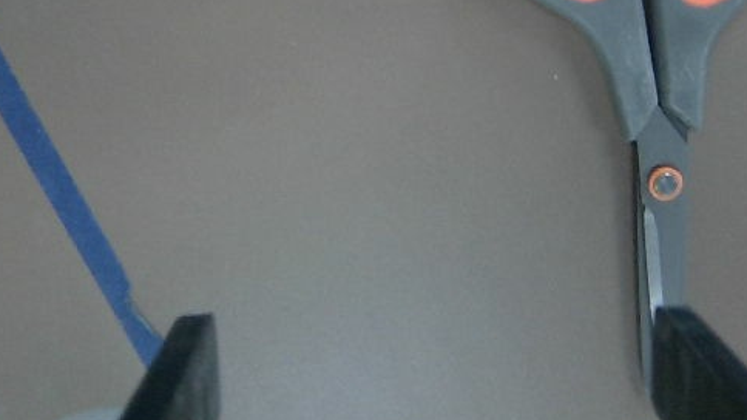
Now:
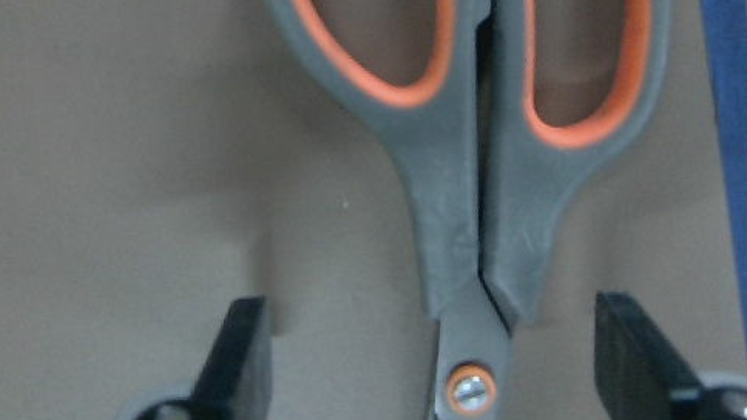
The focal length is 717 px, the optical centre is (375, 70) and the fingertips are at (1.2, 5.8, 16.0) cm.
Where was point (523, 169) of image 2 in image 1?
[680, 25]
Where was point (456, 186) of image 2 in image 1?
[636, 45]
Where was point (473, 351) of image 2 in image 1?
[662, 156]
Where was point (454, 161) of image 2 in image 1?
[632, 29]
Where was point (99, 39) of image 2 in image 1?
out of view
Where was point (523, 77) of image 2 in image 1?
out of view
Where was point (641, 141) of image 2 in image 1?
out of view
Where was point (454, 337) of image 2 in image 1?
[648, 150]
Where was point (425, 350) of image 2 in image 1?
[627, 165]
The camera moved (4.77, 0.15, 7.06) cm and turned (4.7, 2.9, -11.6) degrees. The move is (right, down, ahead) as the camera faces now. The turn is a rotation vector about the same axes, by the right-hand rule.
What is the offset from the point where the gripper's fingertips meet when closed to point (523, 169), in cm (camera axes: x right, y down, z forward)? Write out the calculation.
Same point in image 1: (680, 25)
Lens distortion: small
With the camera's turn undone = (680, 25) rotated by (-4.7, -2.9, 11.6) degrees = (636, 141)
Shift in x = 636 - 523 = 113 px
Pixels from centre = 636 - 375 = 261 px
Depth = (focal length * move right - pixels from centre * move ahead) / shift = (717 * 4.77 - 261 * 7.06) / 113 = (3420.09 - 1842.66) / 113 = 1577.43 / 113 = 14.0 cm
Right of the camera = (x - centre x) * depth / focal length = (523 - 375) * 14.0 / 717 = 2.9 cm
Down from the camera = (y - centre y) * depth / focal length = (169 - 70) * 14.0 / 717 = 1.9 cm
Offset = (right, down, depth) - fingertips = (2.9, 1.9, 14.0) - (1.2, 5.8, 16.0) = (1.7, -3.9, -2.0) cm
Is that point where the fingertips would close? no
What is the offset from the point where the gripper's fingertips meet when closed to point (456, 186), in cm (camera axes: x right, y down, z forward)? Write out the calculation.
Same point in image 1: (636, 45)
Lens distortion: small
With the camera's turn undone = (636, 45) rotated by (-4.7, -2.9, 11.6) degrees = (590, 152)
Shift in x = 590 - 456 = 134 px
Pixels from centre = 590 - 375 = 215 px
Depth = (focal length * move right - pixels from centre * move ahead) / shift = (717 * 4.77 - 215 * 7.06) / 134 = (3420.09 - 1517.9) / 134 = 1902.19 / 134 = 14.2 cm
Right of the camera = (x - centre x) * depth / focal length = (456 - 375) * 14.2 / 717 = 1.6 cm
Down from the camera = (y - centre y) * depth / focal length = (186 - 70) * 14.2 / 717 = 2.3 cm
Offset = (right, down, depth) - fingertips = (1.6, 2.3, 14.2) - (1.2, 5.8, 16.0) = (0.4, -3.5, -1.8) cm
Is that point where the fingertips would close? no
